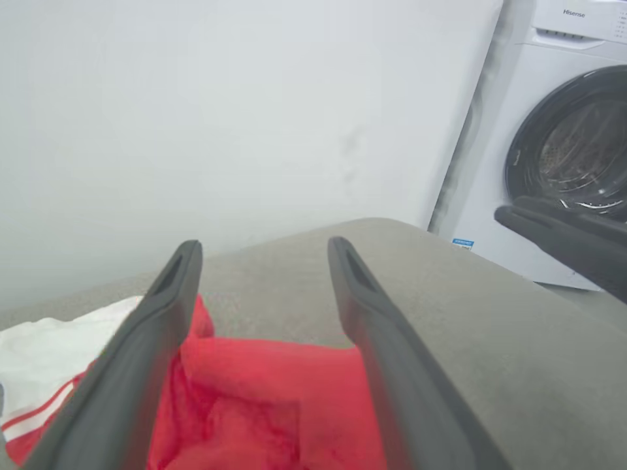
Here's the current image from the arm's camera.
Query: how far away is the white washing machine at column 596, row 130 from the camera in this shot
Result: It's about 87.3 cm away.
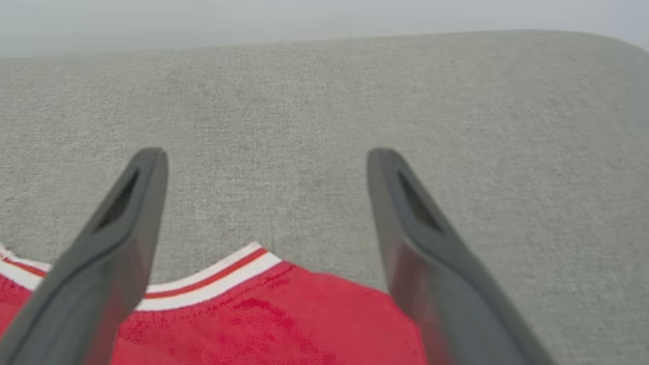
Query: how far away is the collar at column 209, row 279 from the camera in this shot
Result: It's about 23.8 cm away.
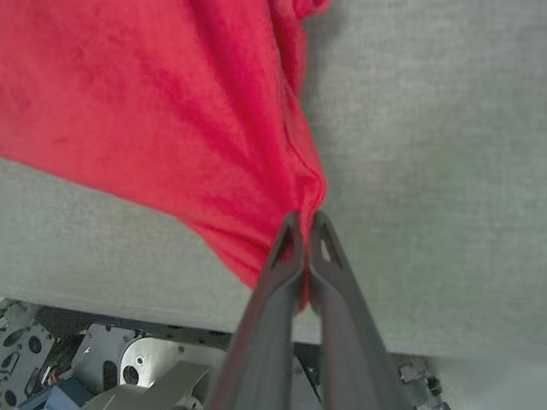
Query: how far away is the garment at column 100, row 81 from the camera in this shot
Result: It's about 14.0 cm away.
